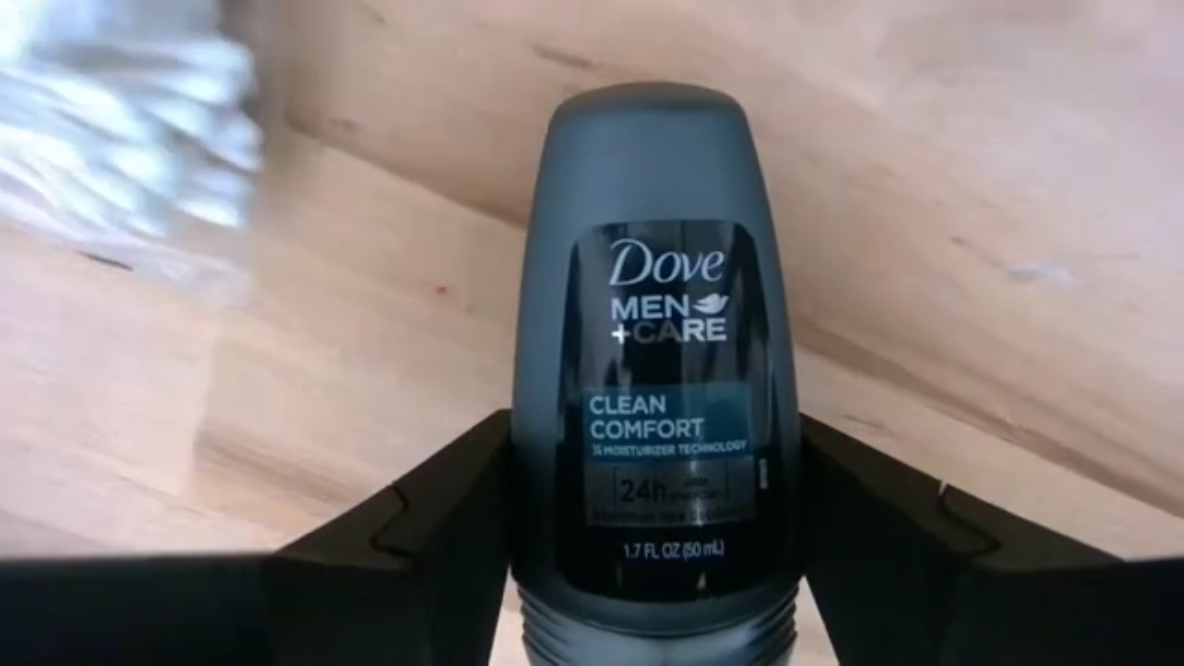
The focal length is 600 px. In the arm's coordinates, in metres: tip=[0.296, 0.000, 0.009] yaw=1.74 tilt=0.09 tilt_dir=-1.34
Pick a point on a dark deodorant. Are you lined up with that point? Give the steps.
Dark deodorant: at (659, 352)
Going straight down, the gripper lands at: (652, 443)
Error right in the picture ≈ 0.000 m
Error up in the picture ≈ 0.026 m
Picture right, in the arm's axes = (cos(yaw), sin(yaw)) = (cos(1.74), sin(1.74)) = (-0.168, 0.986)
Picture up, in the arm's axes = (-sin(yaw), cos(yaw)) = (-0.986, -0.168)
Move = error right * picture right + error up * picture up = 0.000 * (-0.168, 0.986) + 0.026 * (-0.986, -0.168) = (-0.026, -0.004) m
Goal = tip + move = (0.296, 0.000) + (-0.026, -0.004) = (0.270, -0.004) m
Distance to move = sqrt((-0.026)^2 + (-0.004)^2) = 0.026 m
Lined up (within 0.02 m)? 0.026 >= 0.02, so no
